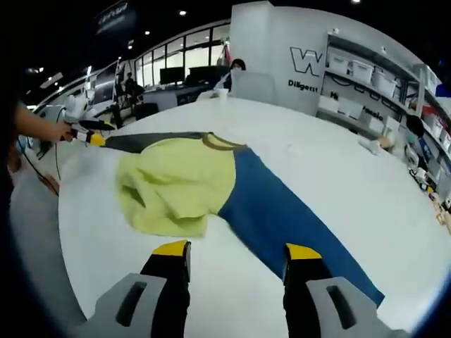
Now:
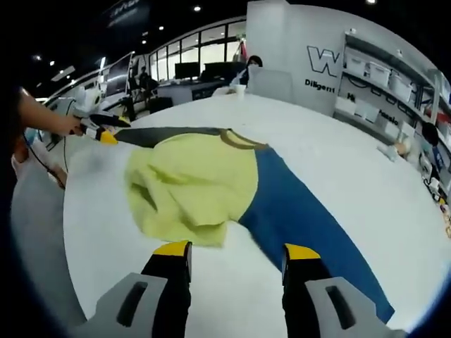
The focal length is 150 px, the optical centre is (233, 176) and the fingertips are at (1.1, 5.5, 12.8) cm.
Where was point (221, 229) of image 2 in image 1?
[202, 222]
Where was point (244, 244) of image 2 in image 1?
[224, 235]
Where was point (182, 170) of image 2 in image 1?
[168, 171]
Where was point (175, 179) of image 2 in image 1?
[161, 180]
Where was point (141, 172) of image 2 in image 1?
[131, 175]
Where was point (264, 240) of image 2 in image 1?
[243, 231]
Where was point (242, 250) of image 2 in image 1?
[223, 240]
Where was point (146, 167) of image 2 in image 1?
[135, 170]
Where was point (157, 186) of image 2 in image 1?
[145, 187]
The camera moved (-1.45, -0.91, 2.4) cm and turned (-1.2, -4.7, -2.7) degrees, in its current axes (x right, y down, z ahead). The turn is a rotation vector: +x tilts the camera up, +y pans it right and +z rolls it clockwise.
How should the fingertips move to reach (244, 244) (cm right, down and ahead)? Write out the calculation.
Same point in image 1: (224, 235)
Lens distortion: too large to triangulate
Depth by eye ≈ 17.2 cm
Right of the camera ≈ 1.4 cm
Down from the camera ≈ 8.5 cm
From the fingertips = (right, down, depth) − fingertips = (1.4, 8.5, 17.2) − (1.1, 5.5, 12.8) = (0.3, 3.0, 4.4) cm
Between the fingers? no
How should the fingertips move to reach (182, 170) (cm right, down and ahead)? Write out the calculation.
Same point in image 1: (168, 171)
Lens distortion: small
With the camera's turn undone = (168, 171) rotated by (1.2, 4.7, 2.7) degrees = (182, 165)
Shift in y = 165 − 170 = -5 px, too small to triangulate
Depth by eye ≈ 27.3 cm
Right of the camera ≈ -9.6 cm
Down from the camera ≈ -1.2 cm
From the fingertips = (right, down, depth) − fingertips = (-9.6, -1.2, 27.3) − (1.1, 5.5, 12.8) = (-10.7, -6.7, 14.5) cm
Between the fingers? no
